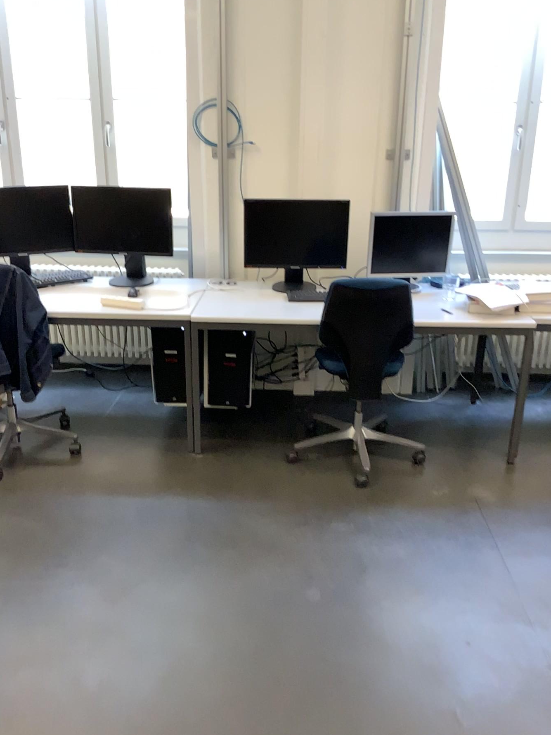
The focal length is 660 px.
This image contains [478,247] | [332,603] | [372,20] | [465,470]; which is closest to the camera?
[332,603]

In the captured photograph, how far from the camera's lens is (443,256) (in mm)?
3587

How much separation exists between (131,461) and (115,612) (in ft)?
3.64

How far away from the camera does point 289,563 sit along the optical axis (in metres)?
2.50

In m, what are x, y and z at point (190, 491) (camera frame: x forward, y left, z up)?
(2.99, 0.39, -0.56)

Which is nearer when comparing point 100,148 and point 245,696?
point 245,696

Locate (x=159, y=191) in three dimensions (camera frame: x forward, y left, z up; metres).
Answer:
(3.56, 0.63, 0.95)

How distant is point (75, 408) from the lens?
151 inches

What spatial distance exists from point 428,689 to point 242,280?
8.02ft

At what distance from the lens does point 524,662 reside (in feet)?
6.73

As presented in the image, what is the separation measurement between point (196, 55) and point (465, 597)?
9.78 feet

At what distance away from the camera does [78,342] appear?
4.51 m

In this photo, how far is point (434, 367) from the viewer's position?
13.6 feet

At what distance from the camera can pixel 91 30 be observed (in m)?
4.05

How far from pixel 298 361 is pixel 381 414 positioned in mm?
636

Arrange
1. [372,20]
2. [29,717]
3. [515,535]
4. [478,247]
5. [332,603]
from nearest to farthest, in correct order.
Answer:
[29,717], [332,603], [515,535], [372,20], [478,247]

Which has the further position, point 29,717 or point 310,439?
point 310,439

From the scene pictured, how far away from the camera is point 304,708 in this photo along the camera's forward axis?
1.87 m

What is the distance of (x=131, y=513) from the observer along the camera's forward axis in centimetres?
280

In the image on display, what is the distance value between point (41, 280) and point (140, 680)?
93.5 inches

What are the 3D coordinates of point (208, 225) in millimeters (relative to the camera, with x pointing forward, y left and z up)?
(3830, 389, 826)

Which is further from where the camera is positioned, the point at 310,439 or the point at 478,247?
the point at 478,247

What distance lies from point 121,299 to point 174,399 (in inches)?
24.6
